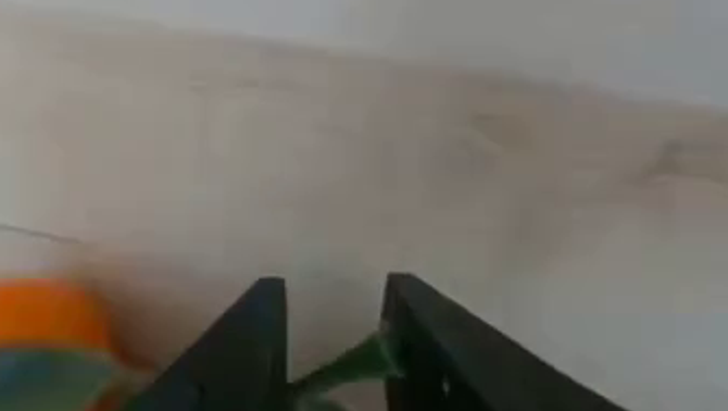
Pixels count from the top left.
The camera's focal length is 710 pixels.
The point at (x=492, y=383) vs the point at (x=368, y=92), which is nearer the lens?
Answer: point at (x=492, y=383)
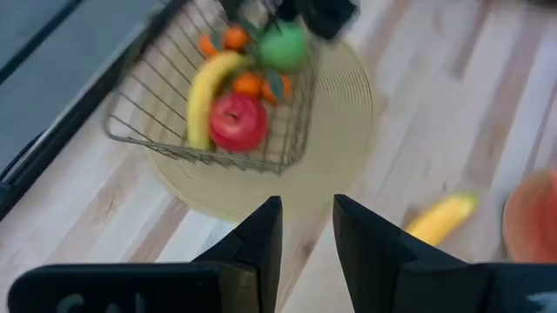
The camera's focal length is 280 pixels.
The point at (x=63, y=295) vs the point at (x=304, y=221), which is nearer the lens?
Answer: point at (x=63, y=295)
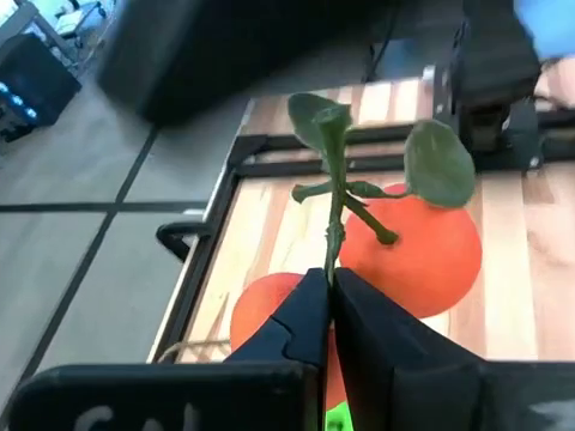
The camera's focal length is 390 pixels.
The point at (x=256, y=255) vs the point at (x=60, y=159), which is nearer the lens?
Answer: point at (x=256, y=255)
